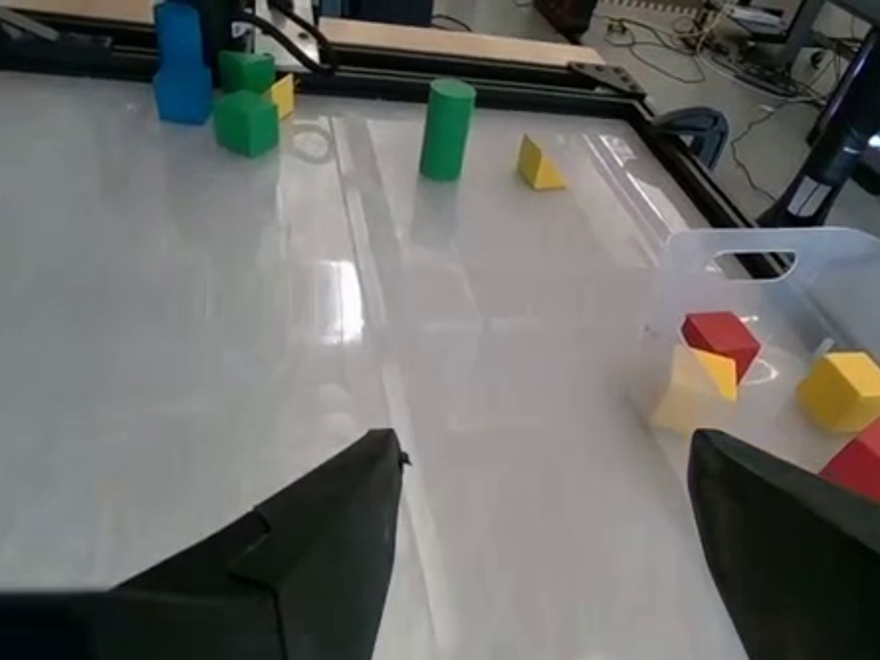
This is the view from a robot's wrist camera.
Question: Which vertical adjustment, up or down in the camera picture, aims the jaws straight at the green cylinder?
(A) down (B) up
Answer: B

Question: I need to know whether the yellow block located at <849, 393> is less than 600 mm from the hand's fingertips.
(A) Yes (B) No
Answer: A

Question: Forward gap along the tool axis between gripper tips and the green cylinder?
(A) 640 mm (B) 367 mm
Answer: B

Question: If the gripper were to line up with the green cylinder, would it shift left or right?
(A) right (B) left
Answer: B

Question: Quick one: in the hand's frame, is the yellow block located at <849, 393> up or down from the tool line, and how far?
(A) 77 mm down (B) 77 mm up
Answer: A

